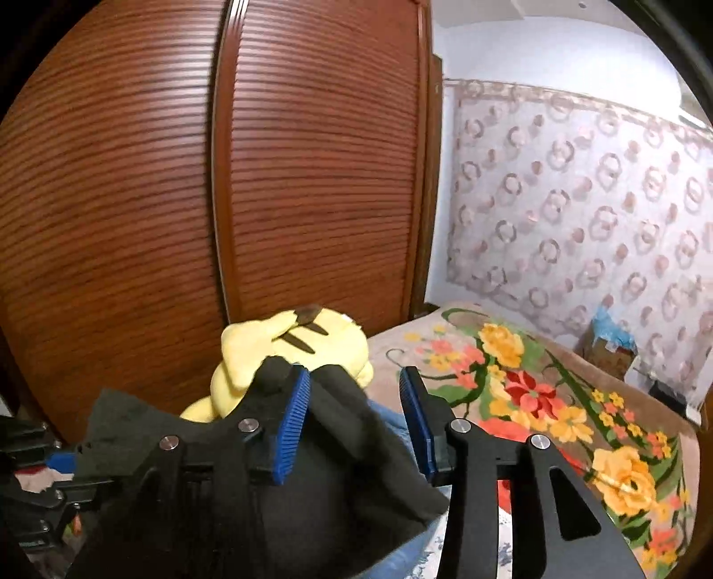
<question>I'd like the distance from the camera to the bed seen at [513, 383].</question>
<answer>Maybe 29.1 inches.</answer>
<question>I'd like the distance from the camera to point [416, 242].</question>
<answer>Maybe 44.5 inches.</answer>
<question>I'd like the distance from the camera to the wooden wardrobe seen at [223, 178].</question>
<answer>Maybe 22.4 inches.</answer>
